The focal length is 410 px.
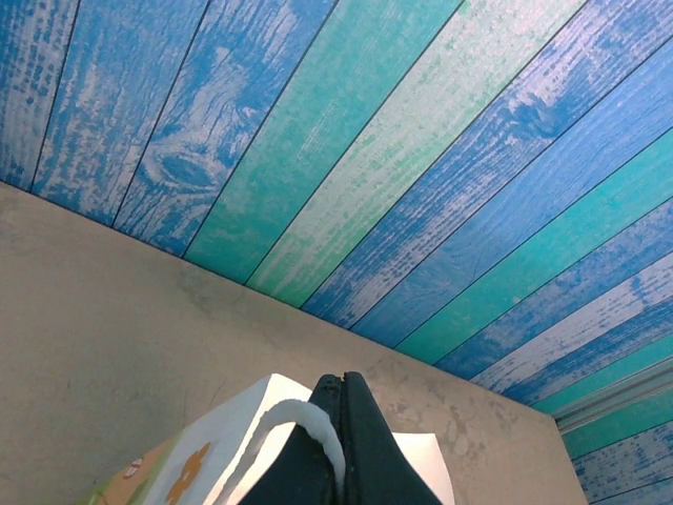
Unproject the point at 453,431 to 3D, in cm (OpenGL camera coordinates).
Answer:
(18.0, -27.8, -63.5)

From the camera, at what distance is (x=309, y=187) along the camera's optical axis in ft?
1.640

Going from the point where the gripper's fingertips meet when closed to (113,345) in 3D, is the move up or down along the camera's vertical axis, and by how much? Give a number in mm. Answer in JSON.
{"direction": "down", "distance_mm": 61}

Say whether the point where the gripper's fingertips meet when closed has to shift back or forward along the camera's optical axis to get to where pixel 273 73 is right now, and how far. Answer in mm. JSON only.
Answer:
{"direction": "forward", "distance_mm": 315}

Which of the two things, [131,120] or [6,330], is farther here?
[131,120]

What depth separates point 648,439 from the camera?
29.35 inches

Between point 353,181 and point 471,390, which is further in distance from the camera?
point 471,390

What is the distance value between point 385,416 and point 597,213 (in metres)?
0.396

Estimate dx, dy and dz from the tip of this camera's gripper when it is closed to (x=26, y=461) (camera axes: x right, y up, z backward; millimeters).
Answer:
(-246, -131, -225)

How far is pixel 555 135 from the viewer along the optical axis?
462 millimetres

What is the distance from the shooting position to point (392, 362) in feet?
2.151

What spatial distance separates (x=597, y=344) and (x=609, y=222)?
0.944 ft

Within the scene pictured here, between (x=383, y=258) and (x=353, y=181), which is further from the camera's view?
(x=383, y=258)

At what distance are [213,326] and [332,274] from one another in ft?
0.597

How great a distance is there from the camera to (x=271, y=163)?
0.477 m

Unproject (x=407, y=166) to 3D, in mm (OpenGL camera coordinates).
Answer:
(82, 102, -485)

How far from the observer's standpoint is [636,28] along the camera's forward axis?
0.392 meters

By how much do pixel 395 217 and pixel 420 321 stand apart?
21.6 cm

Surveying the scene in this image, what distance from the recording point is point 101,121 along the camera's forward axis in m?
0.436

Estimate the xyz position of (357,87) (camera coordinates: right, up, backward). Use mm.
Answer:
(19, 170, -423)

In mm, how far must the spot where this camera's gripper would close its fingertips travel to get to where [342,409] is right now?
20

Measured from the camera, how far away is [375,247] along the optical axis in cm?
56.5

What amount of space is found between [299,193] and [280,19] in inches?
7.53

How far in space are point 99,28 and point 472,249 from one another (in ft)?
1.634

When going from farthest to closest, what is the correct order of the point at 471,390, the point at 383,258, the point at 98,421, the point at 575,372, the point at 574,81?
1. the point at 575,372
2. the point at 471,390
3. the point at 383,258
4. the point at 574,81
5. the point at 98,421

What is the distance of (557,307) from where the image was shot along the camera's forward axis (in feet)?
2.159

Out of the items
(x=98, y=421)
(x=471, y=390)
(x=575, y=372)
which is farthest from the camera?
(x=575, y=372)
